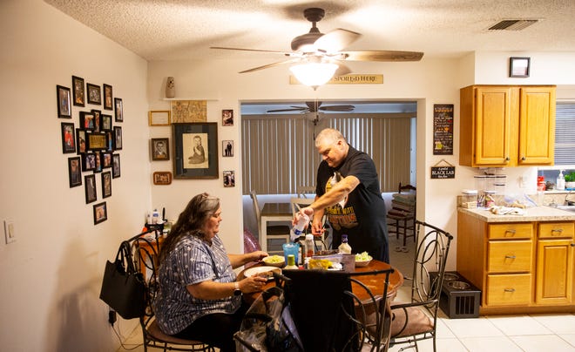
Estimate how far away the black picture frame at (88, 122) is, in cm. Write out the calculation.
Endpoints: (87, 111), (87, 130)
Real size ≈ 12.4 cm
Apparent size = 130 - 111 = 19 px
Focal length ≈ 400 px
Distance from the camera = focal length × real size / apparent size = 400 × 12.4 / 19 = 261.1 cm
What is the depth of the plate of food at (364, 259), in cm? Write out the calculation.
Endpoints: (355, 259), (372, 259)
Real size ≈ 11.0 cm
Apparent size = 372 - 355 = 17 px
Distance from the camera = focal length × real size / apparent size = 400 × 11.0 / 17 = 258.8 cm
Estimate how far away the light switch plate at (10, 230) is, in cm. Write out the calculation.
Endpoints: (8, 220), (10, 243)
Real size ≈ 11.1 cm
Apparent size = √((10 - 8)² + (243 - 220)²) = 23 px
Distance from the camera = focal length × real size / apparent size = 400 × 11.1 / 23 = 193.0 cm
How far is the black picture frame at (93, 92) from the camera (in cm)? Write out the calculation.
Endpoints: (93, 84), (94, 104)
Real size ≈ 14.5 cm
Apparent size = √((94 - 93)² + (104 - 84)²) = 20 px
Distance from the camera = focal length × real size / apparent size = 400 × 14.5 / 20 = 290.0 cm
